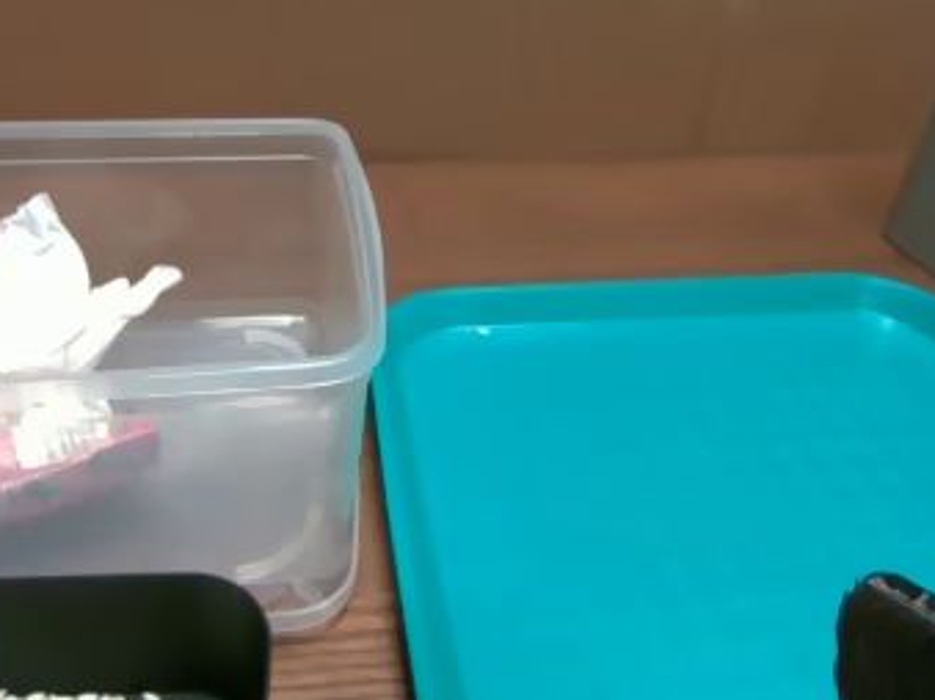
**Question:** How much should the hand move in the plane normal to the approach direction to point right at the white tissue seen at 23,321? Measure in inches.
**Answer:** Move the gripper 6.0 in left and 3.5 in down.

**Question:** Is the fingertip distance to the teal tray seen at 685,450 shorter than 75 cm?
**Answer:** Yes

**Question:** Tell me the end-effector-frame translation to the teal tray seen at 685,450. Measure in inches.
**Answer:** In the end effector's own frame, reaching the teal tray seen at 685,450 takes a move of 4.4 in right, 6.0 in down and 9.3 in forward.

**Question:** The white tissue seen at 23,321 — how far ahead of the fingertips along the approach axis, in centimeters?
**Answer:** About 23.3 cm.

